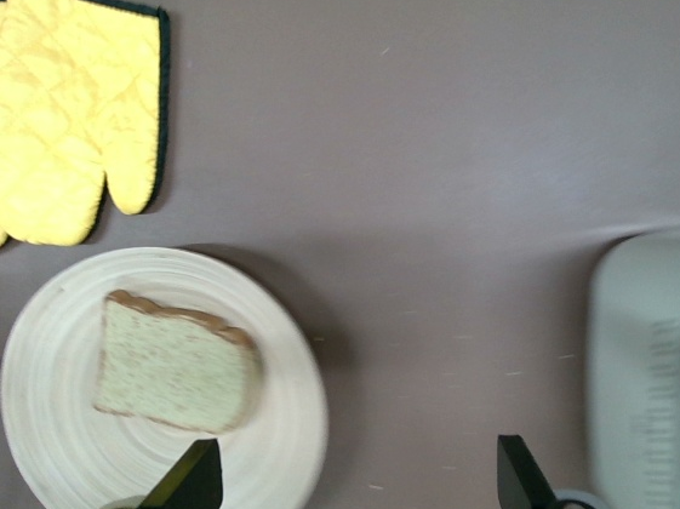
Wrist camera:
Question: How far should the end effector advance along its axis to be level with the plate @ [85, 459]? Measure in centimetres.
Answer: Something like 27.7 centimetres.

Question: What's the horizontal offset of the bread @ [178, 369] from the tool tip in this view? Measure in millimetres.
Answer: Estimate: 179 millimetres to the left.

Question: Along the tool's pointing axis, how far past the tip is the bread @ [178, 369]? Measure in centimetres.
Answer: 25.6 centimetres forward.

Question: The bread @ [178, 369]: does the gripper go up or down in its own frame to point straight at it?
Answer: Go down.

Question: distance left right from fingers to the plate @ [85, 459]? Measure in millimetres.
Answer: Just about 285 millimetres to the left.

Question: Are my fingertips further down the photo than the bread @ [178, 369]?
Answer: Yes.

